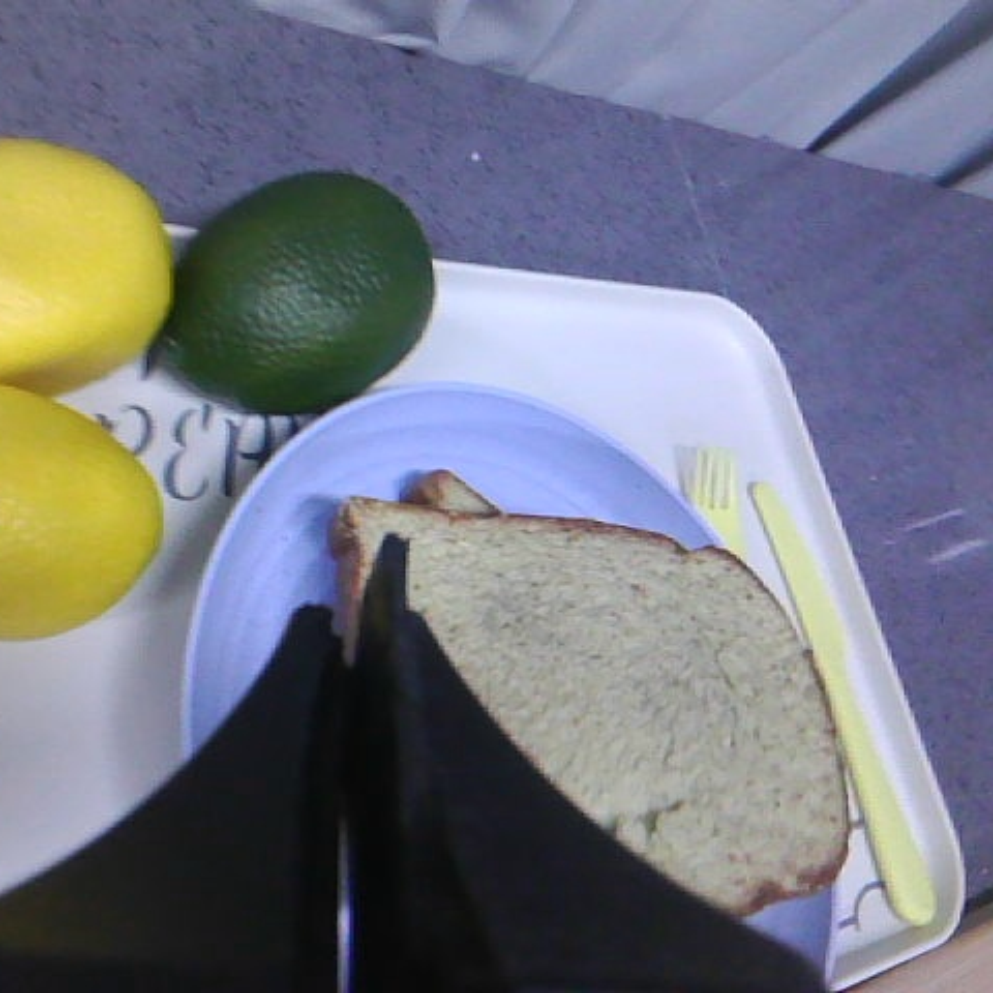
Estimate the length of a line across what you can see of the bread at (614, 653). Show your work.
True size ~ 14.4 cm
Endpoints: (409, 505), (845, 820)
Apparent size = sqrt((845 - 409)**2 + (820 - 505)**2) = 538 px
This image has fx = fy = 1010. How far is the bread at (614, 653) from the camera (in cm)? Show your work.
Distance from the camera = focal length * true size / apparent size = 1010 * 14.4 / 538 = 27.0 cm
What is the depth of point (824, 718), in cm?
29.1
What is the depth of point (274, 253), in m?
0.28
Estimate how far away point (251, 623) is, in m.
0.29
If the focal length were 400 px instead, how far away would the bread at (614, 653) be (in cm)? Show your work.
Distance from the camera = focal length * true size / apparent size = 400 * 14.4 / 538 = 10.7 cm
